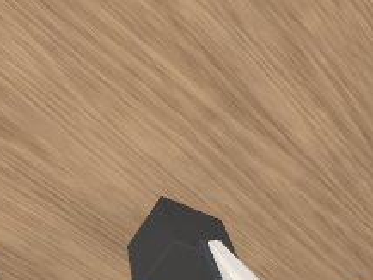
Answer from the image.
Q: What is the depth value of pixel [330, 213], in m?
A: The camera is 0.301 m from pixel [330, 213].
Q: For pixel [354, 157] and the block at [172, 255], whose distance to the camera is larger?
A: Pixel [354, 157] is farther.
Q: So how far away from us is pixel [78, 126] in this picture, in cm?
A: 23.8 cm from the camera.
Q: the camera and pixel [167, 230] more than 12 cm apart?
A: yes
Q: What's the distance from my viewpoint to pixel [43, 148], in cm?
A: Its depth is about 23.9 cm.
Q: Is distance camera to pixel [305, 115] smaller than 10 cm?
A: no
